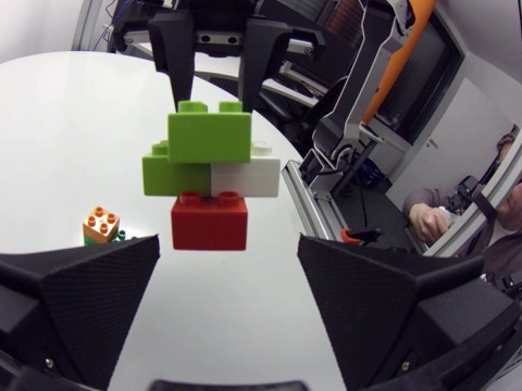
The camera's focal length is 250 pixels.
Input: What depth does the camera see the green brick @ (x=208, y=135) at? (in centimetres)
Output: 10 centimetres
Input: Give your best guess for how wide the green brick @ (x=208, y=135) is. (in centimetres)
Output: 2 centimetres
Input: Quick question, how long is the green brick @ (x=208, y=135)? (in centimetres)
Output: 3 centimetres
